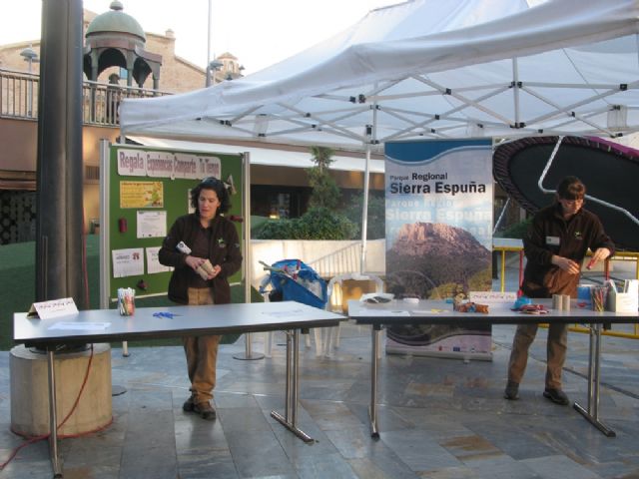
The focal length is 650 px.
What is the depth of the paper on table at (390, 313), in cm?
421.1
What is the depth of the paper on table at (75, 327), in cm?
348.4
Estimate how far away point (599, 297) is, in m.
4.316
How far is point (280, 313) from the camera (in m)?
4.074
